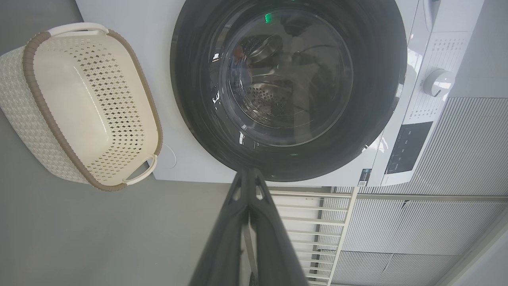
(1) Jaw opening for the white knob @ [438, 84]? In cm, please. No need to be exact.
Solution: 5 centimeters.
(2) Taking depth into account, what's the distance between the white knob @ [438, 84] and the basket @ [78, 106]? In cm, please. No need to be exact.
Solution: 74 centimeters.
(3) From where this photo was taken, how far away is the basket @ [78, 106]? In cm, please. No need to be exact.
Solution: 42 centimeters.
